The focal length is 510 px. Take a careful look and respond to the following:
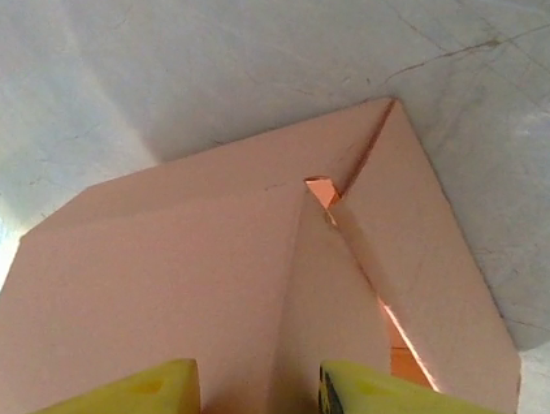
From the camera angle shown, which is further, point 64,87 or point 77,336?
point 64,87

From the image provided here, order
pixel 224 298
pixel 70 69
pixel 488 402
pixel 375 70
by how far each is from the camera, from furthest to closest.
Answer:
pixel 70 69, pixel 488 402, pixel 375 70, pixel 224 298

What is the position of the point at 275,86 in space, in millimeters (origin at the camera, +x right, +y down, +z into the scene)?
(0, -35, 147)

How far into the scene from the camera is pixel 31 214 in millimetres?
352

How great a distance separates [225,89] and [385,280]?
0.082m

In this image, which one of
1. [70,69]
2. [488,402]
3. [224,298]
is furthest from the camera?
[70,69]

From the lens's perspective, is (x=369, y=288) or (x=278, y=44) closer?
(x=369, y=288)

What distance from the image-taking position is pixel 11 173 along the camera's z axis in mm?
321

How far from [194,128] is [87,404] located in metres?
0.123

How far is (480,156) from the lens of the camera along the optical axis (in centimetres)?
12.7

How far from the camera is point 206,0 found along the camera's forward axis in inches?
5.46

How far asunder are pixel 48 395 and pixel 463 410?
103 mm

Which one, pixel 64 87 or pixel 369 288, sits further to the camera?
pixel 64 87

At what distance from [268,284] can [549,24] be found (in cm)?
7.3

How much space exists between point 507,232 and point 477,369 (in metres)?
0.039

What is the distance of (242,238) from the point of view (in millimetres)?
108

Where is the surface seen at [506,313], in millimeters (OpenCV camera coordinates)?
(71, 32, 160)

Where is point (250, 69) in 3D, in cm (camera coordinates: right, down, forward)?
(-0.7, -4.0, 14.7)

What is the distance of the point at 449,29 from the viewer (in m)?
0.109

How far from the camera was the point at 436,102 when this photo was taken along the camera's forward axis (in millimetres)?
123

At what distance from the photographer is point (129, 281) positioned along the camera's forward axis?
127 millimetres

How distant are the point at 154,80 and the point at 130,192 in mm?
42

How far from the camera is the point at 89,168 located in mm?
251
